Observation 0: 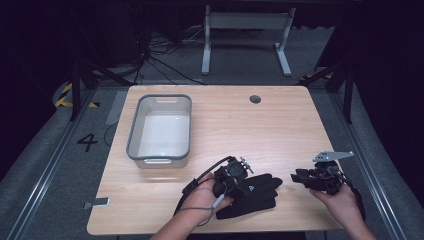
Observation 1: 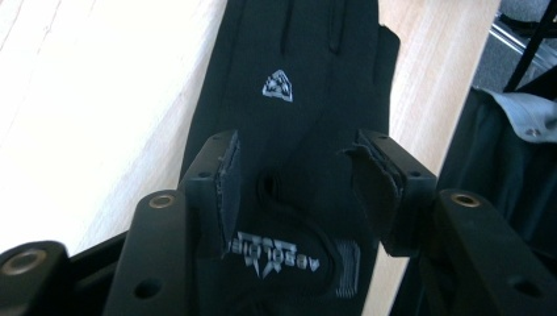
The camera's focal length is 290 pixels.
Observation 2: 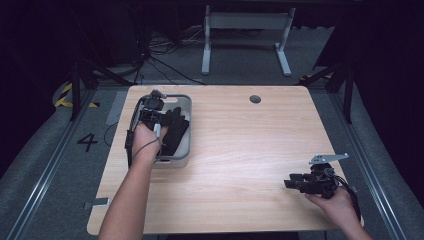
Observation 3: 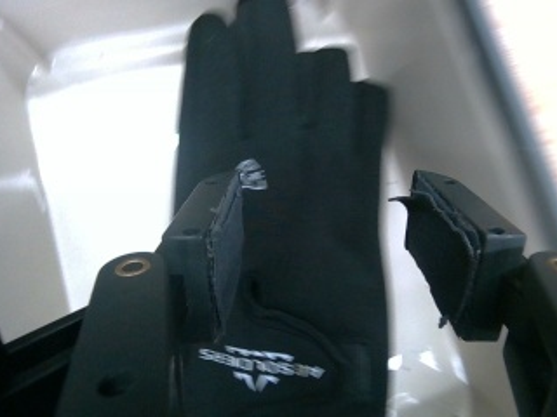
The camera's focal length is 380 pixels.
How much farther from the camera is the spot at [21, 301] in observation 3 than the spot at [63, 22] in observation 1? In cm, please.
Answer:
3.0cm
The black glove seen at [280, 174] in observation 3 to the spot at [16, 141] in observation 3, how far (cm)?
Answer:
13.4cm
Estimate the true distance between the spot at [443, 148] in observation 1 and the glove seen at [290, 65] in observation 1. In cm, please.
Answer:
11.3cm
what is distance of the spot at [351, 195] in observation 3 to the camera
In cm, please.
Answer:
17.0cm
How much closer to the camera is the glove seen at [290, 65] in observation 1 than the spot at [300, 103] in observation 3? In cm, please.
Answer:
2.4cm
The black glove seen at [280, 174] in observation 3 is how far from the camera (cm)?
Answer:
16.9cm
